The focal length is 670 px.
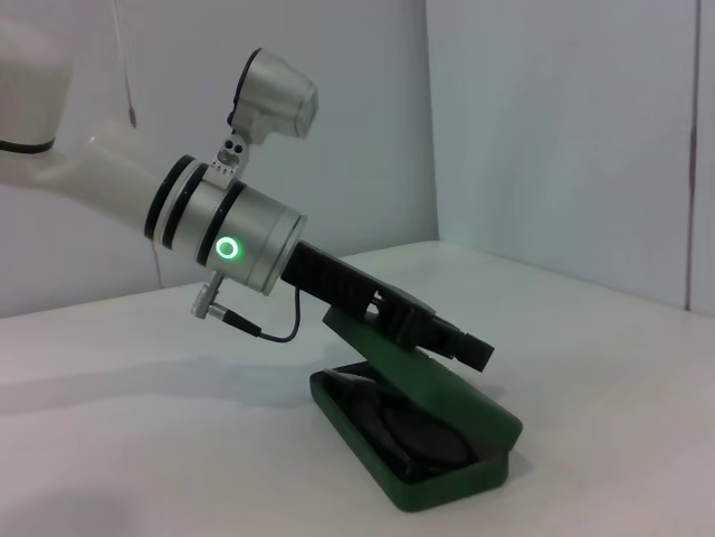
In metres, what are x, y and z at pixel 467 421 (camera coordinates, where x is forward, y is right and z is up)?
(0.349, 0.053, -0.078)

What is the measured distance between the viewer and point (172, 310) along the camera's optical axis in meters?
0.691

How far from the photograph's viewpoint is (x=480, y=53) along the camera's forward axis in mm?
740

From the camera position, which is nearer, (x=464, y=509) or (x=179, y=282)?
(x=464, y=509)

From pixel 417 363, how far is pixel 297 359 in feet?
0.651

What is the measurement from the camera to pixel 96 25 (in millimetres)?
660

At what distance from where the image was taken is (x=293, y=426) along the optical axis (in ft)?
1.442

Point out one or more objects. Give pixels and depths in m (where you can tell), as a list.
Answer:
- case (437, 487): 0.337 m
- black glasses (417, 432)
- tilted lid (441, 386): 0.350 m

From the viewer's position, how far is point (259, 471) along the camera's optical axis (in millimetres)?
391

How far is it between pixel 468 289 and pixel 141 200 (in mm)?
408

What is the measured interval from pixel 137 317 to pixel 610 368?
44.1 cm

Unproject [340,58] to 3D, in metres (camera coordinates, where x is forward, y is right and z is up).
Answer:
(0.799, -0.029, 0.249)

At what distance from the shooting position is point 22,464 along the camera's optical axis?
0.413m

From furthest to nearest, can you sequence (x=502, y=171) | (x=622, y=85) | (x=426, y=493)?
(x=502, y=171) → (x=622, y=85) → (x=426, y=493)

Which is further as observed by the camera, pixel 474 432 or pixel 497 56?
pixel 497 56

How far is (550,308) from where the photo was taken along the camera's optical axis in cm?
61.5

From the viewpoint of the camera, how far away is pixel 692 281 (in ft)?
1.846

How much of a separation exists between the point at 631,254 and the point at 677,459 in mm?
281
